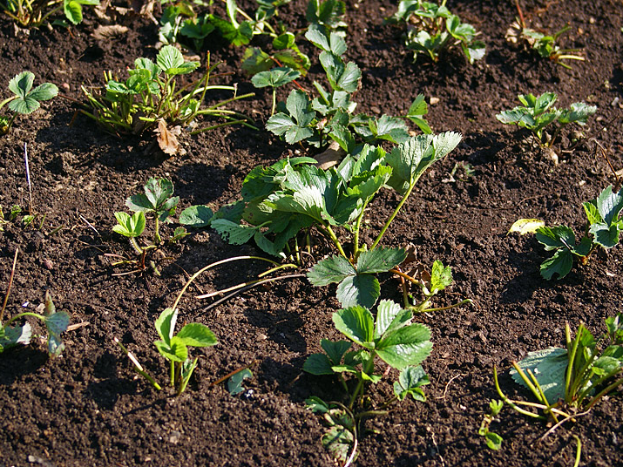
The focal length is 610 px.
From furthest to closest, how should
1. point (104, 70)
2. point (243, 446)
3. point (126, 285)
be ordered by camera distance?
1. point (104, 70)
2. point (126, 285)
3. point (243, 446)

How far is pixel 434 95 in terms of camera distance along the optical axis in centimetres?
279

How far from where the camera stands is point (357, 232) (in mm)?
2041

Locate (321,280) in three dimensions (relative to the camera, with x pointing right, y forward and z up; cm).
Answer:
(3, 188, -14)

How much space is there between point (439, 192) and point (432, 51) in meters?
0.82

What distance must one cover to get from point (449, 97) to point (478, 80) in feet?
0.62

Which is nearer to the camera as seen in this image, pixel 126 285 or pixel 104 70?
pixel 126 285

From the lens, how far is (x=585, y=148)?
257 cm

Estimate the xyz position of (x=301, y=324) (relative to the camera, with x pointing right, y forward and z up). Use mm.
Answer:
(-30, 1946, -288)

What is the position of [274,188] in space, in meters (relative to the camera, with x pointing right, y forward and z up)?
(-0.12, 2.04, 0.15)

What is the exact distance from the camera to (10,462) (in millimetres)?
1584

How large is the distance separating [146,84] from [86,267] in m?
0.69

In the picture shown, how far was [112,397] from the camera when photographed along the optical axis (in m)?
1.72

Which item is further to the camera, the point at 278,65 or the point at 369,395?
the point at 278,65

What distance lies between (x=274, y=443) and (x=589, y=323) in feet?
3.57

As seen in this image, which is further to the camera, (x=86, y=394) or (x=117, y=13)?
(x=117, y=13)

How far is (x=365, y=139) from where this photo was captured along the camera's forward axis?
242cm

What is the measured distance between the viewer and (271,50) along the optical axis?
283cm

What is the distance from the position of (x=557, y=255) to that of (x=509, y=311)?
0.27 m

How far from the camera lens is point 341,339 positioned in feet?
6.25

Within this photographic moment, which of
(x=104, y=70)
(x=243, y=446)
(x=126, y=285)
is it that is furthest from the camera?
(x=104, y=70)

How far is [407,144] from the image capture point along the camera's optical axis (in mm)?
2022

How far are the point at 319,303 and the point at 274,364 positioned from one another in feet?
0.90
